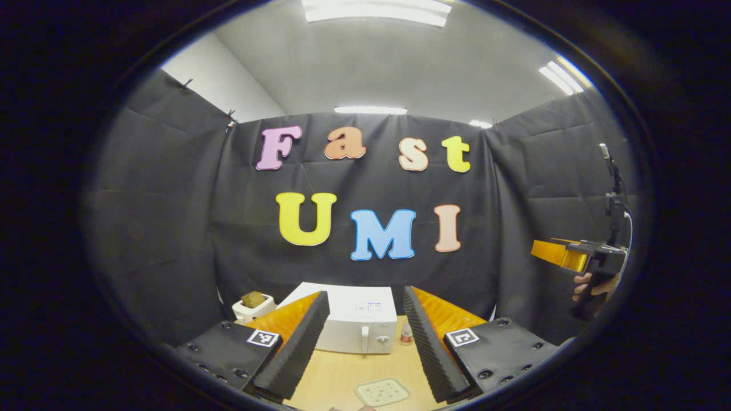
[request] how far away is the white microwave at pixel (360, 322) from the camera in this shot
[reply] It's 502 mm away.
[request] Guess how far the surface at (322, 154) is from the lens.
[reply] Depth: 1081 mm.
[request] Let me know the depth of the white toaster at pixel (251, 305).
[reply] About 605 mm from the camera.
